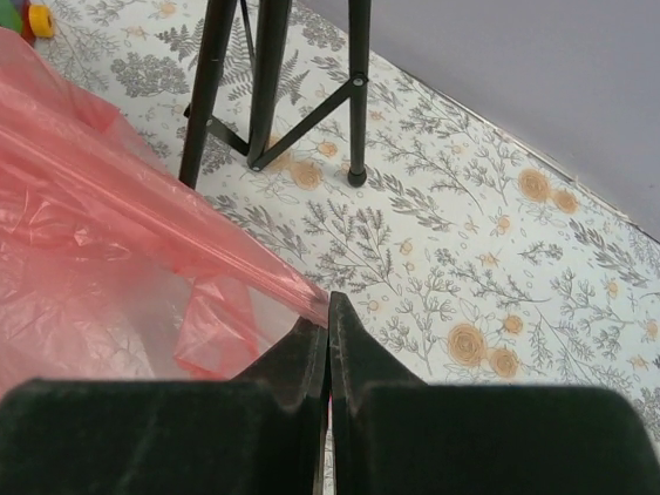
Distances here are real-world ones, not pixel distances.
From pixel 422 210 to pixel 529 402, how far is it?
442mm

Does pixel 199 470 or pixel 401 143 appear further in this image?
pixel 401 143

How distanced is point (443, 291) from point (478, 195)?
0.12 m

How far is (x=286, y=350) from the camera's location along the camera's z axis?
9.8 centimetres

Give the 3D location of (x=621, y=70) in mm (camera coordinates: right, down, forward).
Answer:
(266, -161, 411)

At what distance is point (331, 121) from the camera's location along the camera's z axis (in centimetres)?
47.6

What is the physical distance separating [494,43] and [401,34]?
3.98 inches

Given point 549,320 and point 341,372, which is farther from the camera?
point 549,320

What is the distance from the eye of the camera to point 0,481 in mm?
30

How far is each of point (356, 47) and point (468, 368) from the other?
29.6cm

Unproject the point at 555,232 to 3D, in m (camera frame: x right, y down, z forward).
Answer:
(0.243, -0.016, 0.493)

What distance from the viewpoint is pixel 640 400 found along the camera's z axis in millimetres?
452

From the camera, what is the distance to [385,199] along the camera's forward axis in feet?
1.51

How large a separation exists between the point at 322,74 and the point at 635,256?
15.78 inches

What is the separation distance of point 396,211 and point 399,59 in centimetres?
18.8

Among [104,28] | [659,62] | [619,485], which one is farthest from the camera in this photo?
[104,28]

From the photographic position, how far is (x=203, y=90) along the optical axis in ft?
0.83

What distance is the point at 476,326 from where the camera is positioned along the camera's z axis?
0.44 metres

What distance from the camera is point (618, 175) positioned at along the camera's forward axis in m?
0.50

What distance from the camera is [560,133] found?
0.50 meters

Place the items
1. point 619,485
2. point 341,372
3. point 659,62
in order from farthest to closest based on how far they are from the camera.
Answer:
point 659,62
point 341,372
point 619,485

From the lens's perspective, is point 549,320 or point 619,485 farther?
point 549,320

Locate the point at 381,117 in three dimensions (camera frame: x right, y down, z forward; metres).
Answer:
(0.055, -0.138, 0.491)
